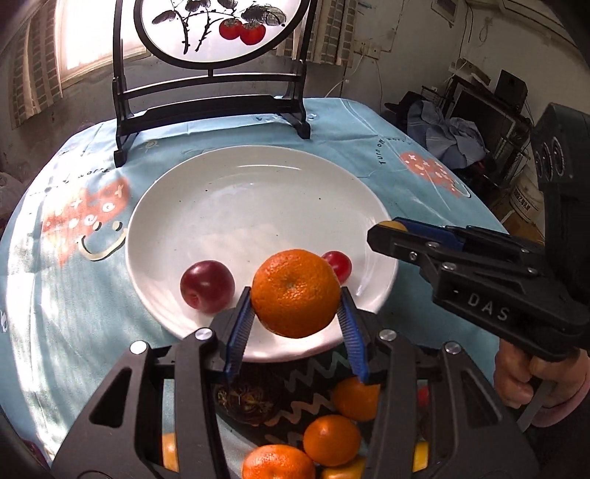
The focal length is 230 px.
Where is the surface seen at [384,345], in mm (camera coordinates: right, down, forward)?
(33, 41, 72)

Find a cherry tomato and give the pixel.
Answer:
(337, 264)

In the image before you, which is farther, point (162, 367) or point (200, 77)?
point (200, 77)

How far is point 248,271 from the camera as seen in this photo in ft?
0.626

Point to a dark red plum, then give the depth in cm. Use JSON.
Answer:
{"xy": [207, 286], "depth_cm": 14.0}

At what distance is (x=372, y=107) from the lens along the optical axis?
1.126 m

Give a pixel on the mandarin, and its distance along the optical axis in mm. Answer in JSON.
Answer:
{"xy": [296, 294], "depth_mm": 98}

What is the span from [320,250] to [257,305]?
0.411 ft

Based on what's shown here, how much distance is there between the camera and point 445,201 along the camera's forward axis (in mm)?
315

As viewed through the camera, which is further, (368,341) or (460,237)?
(460,237)

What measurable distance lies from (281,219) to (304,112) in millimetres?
265

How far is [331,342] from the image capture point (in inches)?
5.17

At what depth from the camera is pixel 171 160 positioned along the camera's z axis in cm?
28.4

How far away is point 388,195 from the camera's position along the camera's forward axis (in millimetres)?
294

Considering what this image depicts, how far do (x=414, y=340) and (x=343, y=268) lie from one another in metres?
0.097

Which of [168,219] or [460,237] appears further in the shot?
[168,219]

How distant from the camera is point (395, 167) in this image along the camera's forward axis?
1.171ft

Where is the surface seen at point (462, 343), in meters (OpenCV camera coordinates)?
(0.172, 0.113, 0.166)

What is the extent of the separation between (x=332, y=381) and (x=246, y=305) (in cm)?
10.3

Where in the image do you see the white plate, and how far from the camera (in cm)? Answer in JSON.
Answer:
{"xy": [236, 206], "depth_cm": 24.3}

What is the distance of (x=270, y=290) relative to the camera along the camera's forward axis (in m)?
0.100
